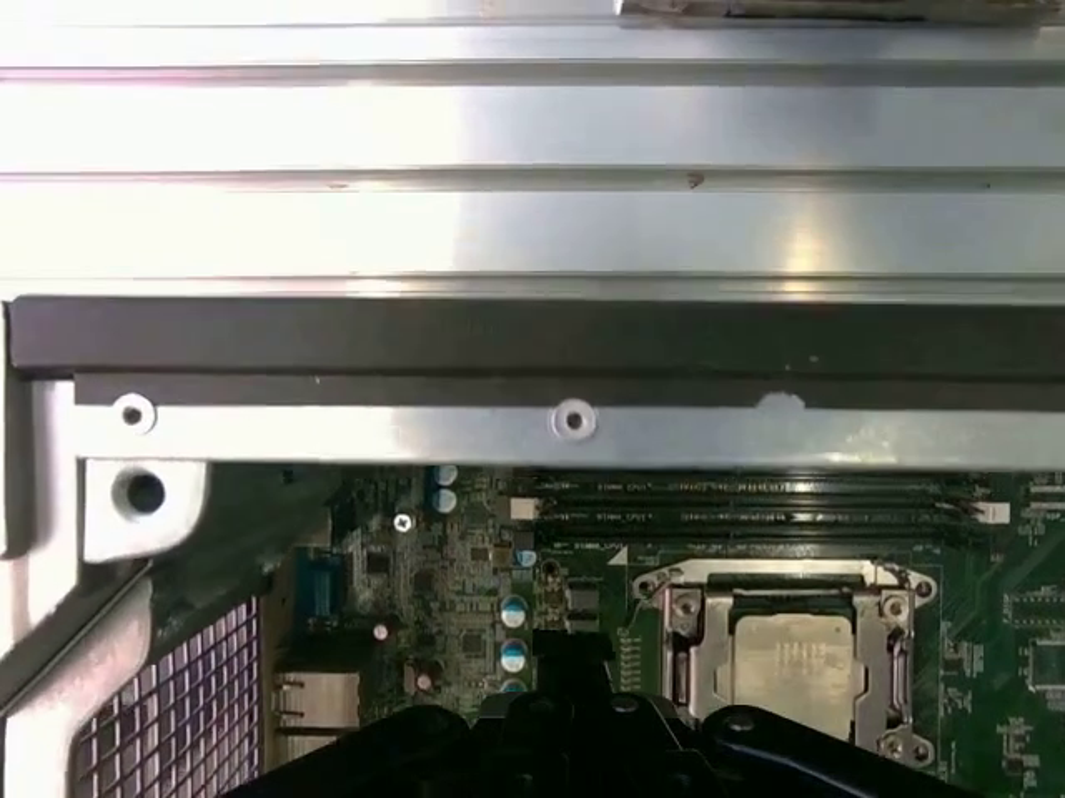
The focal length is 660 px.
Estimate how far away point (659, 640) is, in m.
0.226
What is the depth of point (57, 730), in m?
0.091
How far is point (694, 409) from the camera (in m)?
0.074
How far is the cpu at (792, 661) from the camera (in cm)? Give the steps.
Physical size ≈ 4.7 cm
Edges: (732, 641), (861, 684)
Apparent size = √((861 - 732)² + (684 - 641)²) = 136 px
Depth = focal length · physical size / apparent size = 660 · 4.7 / 136 = 22.8 cm
